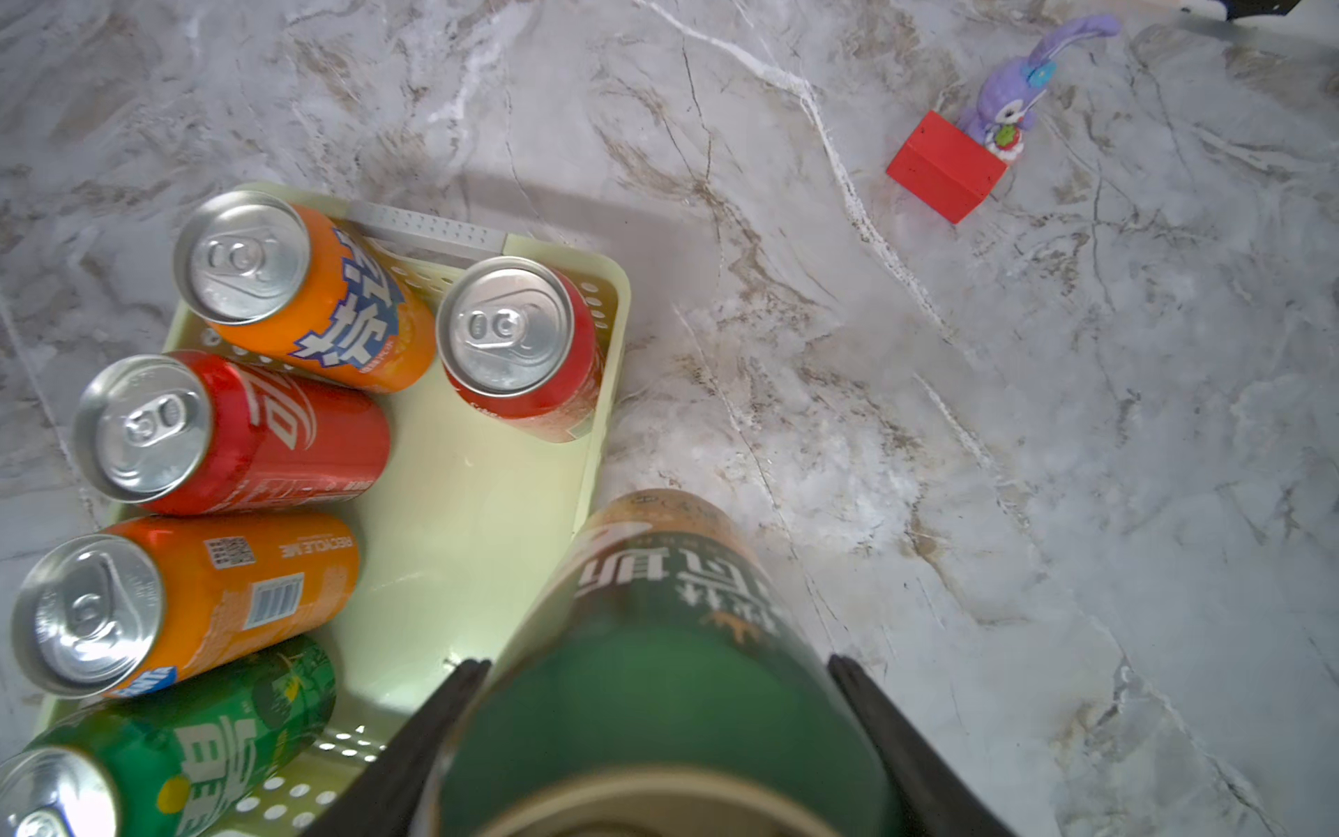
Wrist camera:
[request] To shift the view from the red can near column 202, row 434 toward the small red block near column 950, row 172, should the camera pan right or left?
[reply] right
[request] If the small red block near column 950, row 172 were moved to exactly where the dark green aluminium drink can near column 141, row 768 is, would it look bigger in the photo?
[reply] yes
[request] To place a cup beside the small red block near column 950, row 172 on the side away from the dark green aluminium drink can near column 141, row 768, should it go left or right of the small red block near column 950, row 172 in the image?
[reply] right
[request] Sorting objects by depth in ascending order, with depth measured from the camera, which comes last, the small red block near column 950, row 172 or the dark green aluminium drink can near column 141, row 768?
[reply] the small red block
